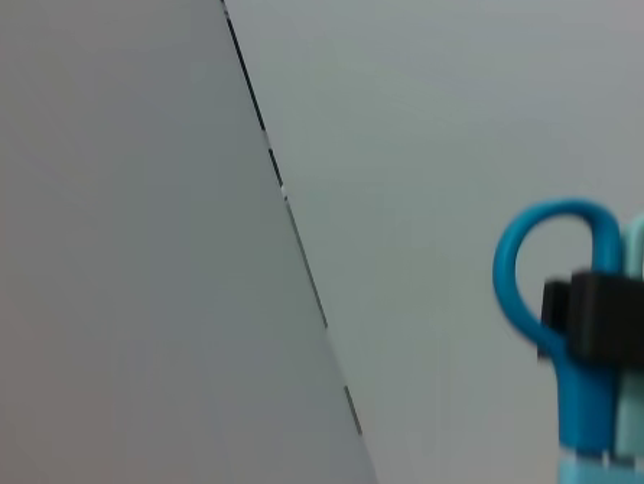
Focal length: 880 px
Operator: Give the depth of pixel [117, 110] relative to the camera.
Robot: 62.0 cm
Operator: does the camera sit more than 160 cm from pixel [127, 49]
Robot: No
Operator: which is nearer, pixel [467, 346] or pixel [155, 396]
Robot: Pixel [155, 396]
Operator: i need the depth for pixel [397, 278]
Robot: 75.0 cm
Operator: Report the depth value at pixel [78, 68].
Robot: 59.7 cm
Operator: How far does the camera sit from pixel [402, 48]?
Robot: 73.6 cm
